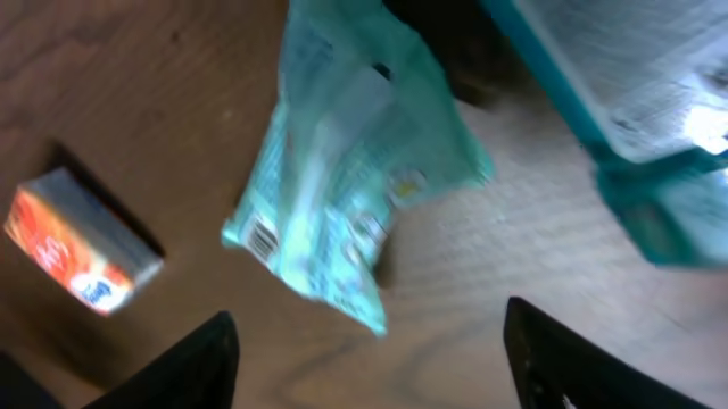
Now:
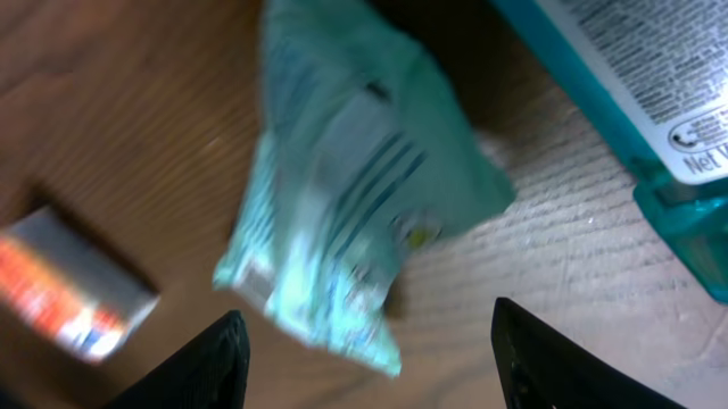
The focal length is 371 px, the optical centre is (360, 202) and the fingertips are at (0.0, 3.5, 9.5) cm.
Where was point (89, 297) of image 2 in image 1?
[99, 253]
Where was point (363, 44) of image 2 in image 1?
[371, 30]
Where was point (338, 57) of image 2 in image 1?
[350, 39]
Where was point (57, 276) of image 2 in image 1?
[71, 231]
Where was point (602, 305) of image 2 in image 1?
[565, 277]
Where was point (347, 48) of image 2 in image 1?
[359, 34]
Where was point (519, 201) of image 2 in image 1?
[497, 181]
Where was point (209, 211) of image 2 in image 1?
[219, 179]
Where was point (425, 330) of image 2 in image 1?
[412, 297]
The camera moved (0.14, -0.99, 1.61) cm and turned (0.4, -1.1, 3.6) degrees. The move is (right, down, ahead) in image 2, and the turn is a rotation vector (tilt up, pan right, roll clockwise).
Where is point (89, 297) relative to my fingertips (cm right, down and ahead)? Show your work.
Same point in image 1: (99, 253)
Lens distortion: small
Without the rotation = (99, 253) rotated by (-0.4, 1.1, -3.6) degrees = (113, 271)
Disparity in y = 271 − 297 = -26 px
Pixels from centre = 271 − 202 = 69 px
Depth = (focal length × move down − pixels from centre × move ahead) ÷ disparity = (371 × (-0.99) − 69 × 1.61) ÷ (-26) = (-367.29 − 111.09) ÷ (-26) = -478.38 ÷ (-26) = 18.4 cm
Right of the camera ≈ -13.7 cm
Down from the camera ≈ 4.8 cm
From the fingertips = (right, down, depth) − fingertips = (-13.7, 4.8, 18.4) − (0.0, 3.5, 9.5) = (-13.7, 1.3, 8.9) cm
Is that point where the fingertips would close? no
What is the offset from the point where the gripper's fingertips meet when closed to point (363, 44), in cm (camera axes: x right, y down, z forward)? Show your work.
Same point in image 1: (371, 30)
Lens distortion: small, but the shift is too small to rely on once the turn is undone
Estimated depth ≈ 8.8 cm
Right of the camera = (x − centre x) × depth ÷ focal length = (363 − 360) × 8.8 ÷ 371 = 0.1 cm
Down from the camera = (y − centre y) × depth ÷ focal length = (44 − 202) × 8.8 ÷ 371 = -3.7 cm
From the fingertips = (right, down, depth) − fingertips = (0.1, -3.7, 8.8) − (0.0, 3.5, 9.5) = (0.1, -7.2, -0.7) cm
Is that point where the fingertips would close? no
